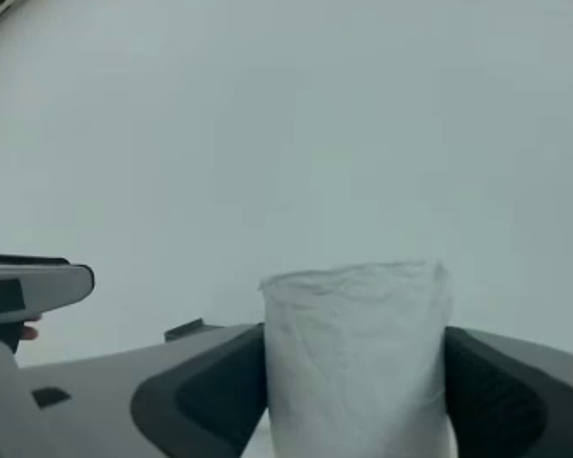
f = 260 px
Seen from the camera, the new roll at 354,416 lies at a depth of 86 millimetres.
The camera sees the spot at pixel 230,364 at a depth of 88 millimetres.
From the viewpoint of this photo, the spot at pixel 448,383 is 86 millimetres away.
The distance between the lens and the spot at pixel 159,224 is 418 millimetres.
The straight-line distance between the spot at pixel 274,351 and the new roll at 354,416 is 40 millimetres.
